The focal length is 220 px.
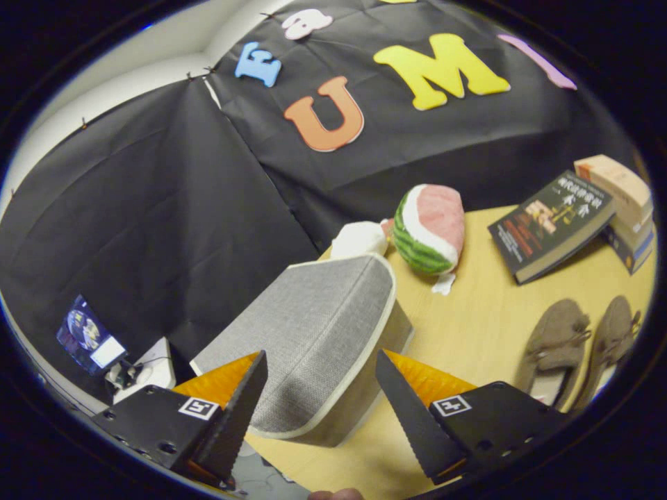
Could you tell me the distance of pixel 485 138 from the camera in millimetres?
449

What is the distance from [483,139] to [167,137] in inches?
53.01

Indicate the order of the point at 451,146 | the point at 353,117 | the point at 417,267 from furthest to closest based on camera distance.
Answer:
the point at 353,117, the point at 451,146, the point at 417,267

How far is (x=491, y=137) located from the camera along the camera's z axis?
0.433 m

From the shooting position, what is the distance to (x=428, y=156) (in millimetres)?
593

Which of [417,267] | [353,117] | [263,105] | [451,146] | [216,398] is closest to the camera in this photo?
[216,398]

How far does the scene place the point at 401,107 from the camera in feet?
1.754

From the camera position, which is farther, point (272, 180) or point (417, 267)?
point (272, 180)

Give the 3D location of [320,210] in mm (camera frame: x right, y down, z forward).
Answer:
(-57, -202, 993)

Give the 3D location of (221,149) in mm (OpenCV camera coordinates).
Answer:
(-546, -573, 898)

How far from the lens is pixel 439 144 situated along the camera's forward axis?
548mm

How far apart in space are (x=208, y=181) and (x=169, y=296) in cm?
64.6

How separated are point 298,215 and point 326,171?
0.320 meters

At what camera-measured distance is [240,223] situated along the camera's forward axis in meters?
0.961

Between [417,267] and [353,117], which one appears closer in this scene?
[417,267]

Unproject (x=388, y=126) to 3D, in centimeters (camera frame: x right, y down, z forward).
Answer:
(18.1, -45.8, 60.2)

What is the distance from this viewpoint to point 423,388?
0.085m

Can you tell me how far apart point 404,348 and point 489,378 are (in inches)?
6.05

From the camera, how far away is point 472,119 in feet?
1.427

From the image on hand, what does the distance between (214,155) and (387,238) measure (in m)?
0.932

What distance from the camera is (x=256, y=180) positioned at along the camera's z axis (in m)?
0.989

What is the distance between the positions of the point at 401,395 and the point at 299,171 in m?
0.971

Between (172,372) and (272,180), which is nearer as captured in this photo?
(172,372)
